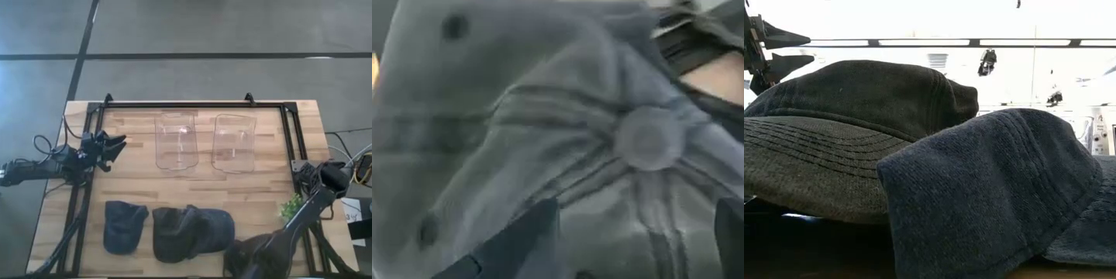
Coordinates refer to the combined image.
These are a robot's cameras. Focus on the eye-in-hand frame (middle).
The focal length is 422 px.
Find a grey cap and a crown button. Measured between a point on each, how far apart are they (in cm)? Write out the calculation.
Grey cap: pixel (634, 87), depth ~ 13.1 cm
Crown button: pixel (648, 139), depth ~ 12.5 cm
Difference across the image ~ 1.7 cm
Depth difference = 13.1 - 12.5 = 0.6 cm
Straight-line distance = sqrt(difference across the image**2 + depth difference**2) = sqrt(1.7**2 + 0.6**2) = 1.8 cm
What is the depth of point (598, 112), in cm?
12.9
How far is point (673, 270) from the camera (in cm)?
12.0
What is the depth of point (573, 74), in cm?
13.3
